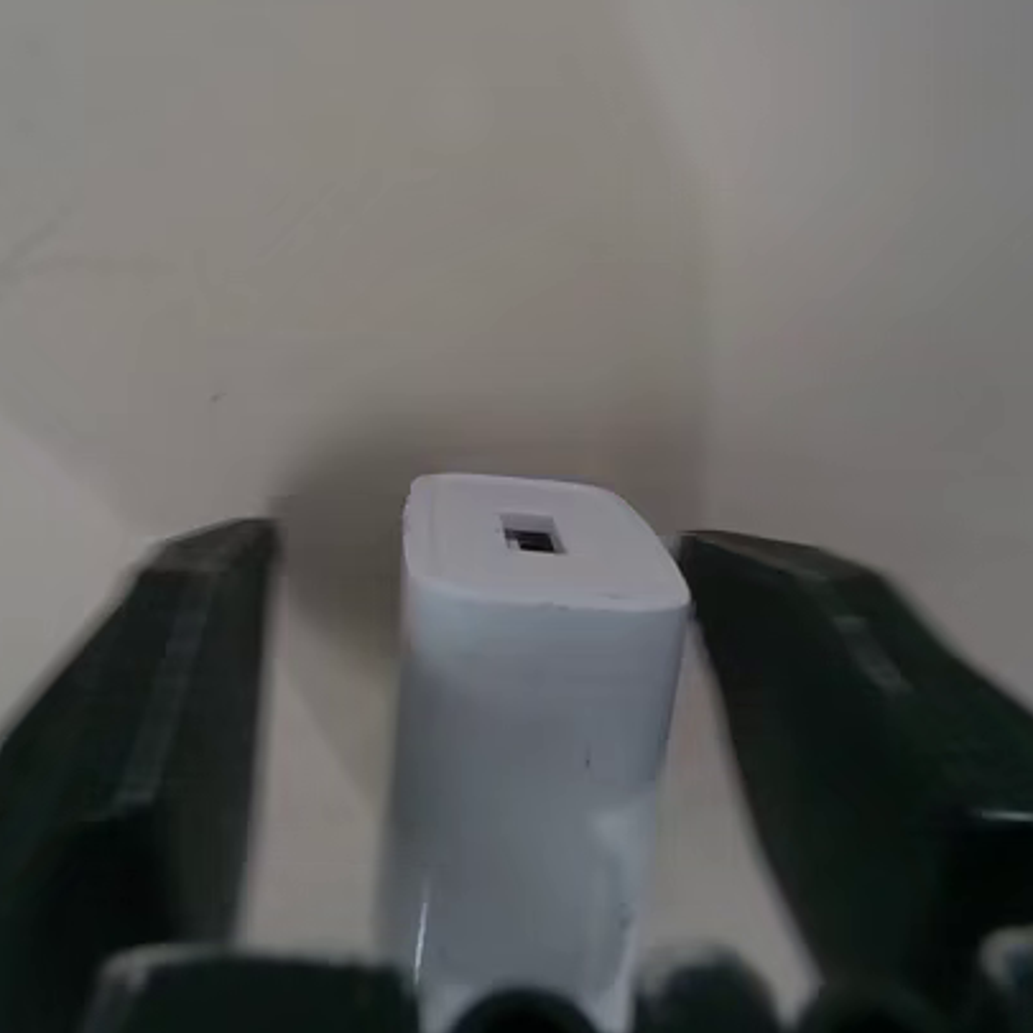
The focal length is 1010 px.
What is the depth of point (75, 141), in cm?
9.8
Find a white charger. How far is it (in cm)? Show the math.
Position in the image: (544, 605)
Edges: (397, 752), (662, 768)
Span in the image = sqrt((662 - 397)**2 + (768 - 752)**2) = 265 px
Physical span ~ 2.2 cm
Depth = focal length * physical span / span in the image = 1010 * 2.2 / 265 = 8.4 cm
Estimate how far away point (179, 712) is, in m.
0.068
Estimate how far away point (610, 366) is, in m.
0.105
